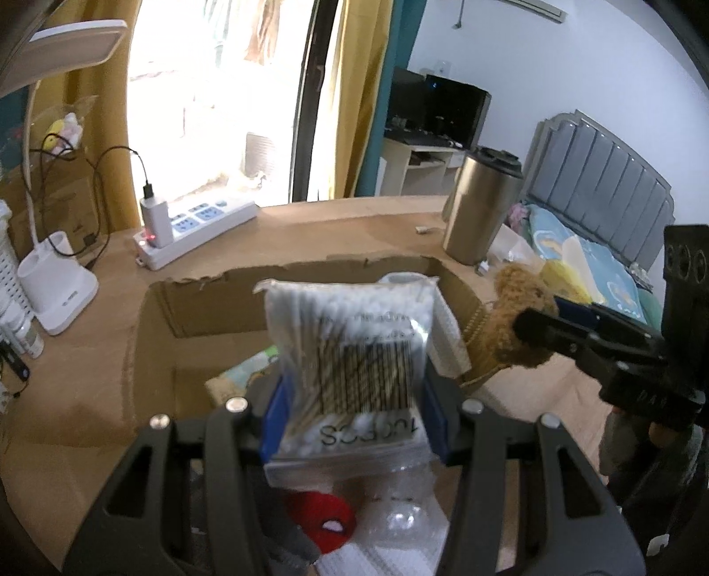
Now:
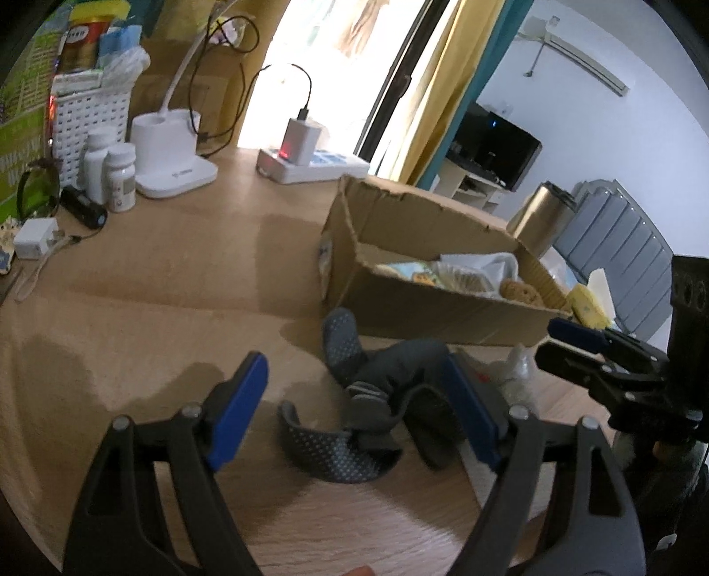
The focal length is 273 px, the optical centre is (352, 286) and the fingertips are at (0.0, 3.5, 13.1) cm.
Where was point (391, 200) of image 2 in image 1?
[216, 284]
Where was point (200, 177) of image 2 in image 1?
[85, 295]
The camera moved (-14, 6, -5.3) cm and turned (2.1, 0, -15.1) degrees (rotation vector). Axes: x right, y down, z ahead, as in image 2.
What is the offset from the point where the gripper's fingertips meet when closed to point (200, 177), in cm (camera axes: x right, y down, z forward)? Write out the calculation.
Match in image 1: (85, 295)
Lens distortion: too large to triangulate
Depth ≈ 25.0 cm
Right of the camera ≈ -16.8 cm
Down from the camera ≈ -12.1 cm
Offset = (right, down, depth) - fingertips = (-16.8, -12.1, 25.0) - (0.0, 3.5, 13.1) = (-16.8, -15.6, 11.9) cm
Is that point where the fingertips would close? no
